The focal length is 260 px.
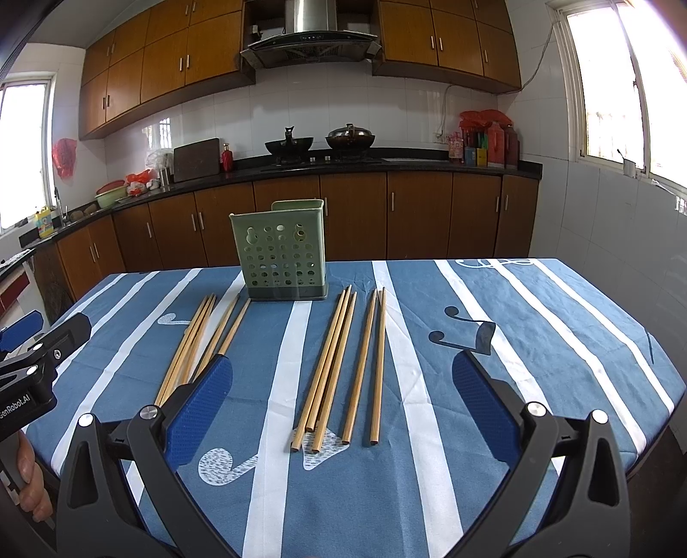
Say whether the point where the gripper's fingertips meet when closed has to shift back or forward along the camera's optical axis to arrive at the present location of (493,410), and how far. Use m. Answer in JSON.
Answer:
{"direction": "back", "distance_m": 0.058}

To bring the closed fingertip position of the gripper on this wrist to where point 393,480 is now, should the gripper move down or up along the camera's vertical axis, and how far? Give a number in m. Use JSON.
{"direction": "down", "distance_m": 0.125}

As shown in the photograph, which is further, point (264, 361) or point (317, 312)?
point (317, 312)

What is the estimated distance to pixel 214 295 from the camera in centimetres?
43.2

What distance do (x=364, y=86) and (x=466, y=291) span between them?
192.2 centimetres

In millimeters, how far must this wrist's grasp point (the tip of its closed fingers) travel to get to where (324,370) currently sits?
160

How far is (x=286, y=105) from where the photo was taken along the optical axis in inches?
65.61

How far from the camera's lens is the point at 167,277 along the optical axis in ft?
1.663

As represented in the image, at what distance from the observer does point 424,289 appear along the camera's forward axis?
436 mm

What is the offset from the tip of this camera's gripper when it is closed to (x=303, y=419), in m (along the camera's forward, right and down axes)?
(0.089, -0.038, 0.093)

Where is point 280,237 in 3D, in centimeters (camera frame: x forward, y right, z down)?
(36.7, -9.0, -5.9)

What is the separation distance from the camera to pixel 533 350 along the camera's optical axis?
0.275 meters

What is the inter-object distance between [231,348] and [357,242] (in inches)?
52.80

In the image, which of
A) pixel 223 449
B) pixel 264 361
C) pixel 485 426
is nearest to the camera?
pixel 485 426

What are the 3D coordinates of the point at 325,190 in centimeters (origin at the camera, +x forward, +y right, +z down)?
(144.2, -10.0, -49.8)

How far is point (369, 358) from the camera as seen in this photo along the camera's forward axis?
297 millimetres

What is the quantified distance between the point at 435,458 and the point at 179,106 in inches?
100.10

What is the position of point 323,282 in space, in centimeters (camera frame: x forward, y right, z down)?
(40.8, -3.1, 0.5)

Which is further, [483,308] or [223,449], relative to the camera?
[483,308]

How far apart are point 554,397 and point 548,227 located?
1.818 metres

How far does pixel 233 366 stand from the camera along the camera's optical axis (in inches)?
11.18

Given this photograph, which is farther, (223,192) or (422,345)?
(223,192)

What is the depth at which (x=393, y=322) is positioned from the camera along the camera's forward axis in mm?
357

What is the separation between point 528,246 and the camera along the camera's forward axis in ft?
5.519

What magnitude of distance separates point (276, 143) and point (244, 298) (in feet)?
4.500

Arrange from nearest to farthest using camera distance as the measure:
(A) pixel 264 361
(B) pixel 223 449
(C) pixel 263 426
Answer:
1. (B) pixel 223 449
2. (C) pixel 263 426
3. (A) pixel 264 361

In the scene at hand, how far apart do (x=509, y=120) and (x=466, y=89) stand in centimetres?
45.7
